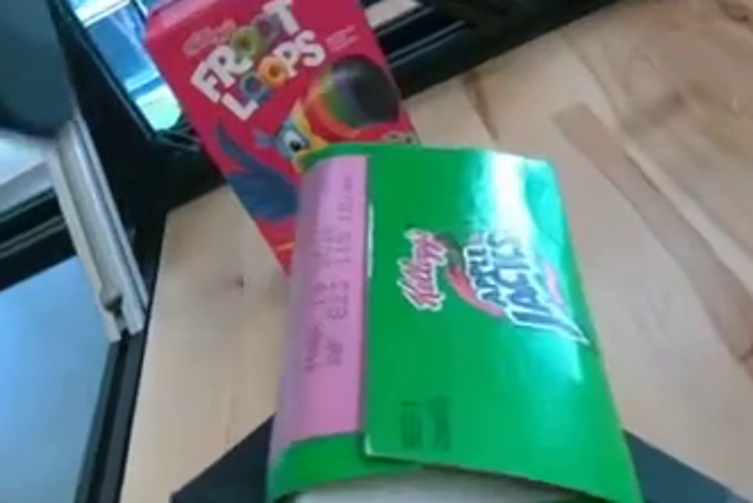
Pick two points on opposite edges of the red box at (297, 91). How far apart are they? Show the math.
Real size: about 7.1 cm
Edges: (206, 145), (377, 45)
Size in pixels = sqrt((377 - 206)^2 + (145 - 45)^2) = 198 px
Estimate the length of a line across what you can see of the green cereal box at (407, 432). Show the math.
Real size: about 3.6 cm
Edges: (276, 432), (619, 432)
Size in pixels = 619 - 276 = 343 px
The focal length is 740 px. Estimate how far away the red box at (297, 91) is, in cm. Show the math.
Depth = focal length * real size / size in pixels = 740 * 7.1 / 198 = 26.5 cm
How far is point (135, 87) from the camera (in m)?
0.414
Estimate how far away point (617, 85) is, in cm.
33.6
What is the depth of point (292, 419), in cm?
7.7
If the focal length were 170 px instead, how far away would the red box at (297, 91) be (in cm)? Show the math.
Depth = focal length * real size / size in pixels = 170 * 7.1 / 198 = 6.1 cm
